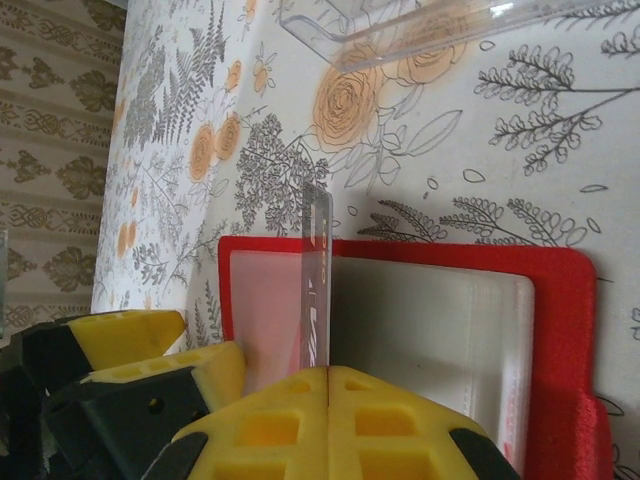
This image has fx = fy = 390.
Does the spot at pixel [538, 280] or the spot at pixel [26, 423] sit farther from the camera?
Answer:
the spot at pixel [26, 423]
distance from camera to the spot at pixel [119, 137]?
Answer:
approx. 50 cm
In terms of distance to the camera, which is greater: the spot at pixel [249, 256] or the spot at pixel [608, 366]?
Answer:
the spot at pixel [249, 256]
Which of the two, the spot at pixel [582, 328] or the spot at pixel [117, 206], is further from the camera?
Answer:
the spot at pixel [117, 206]
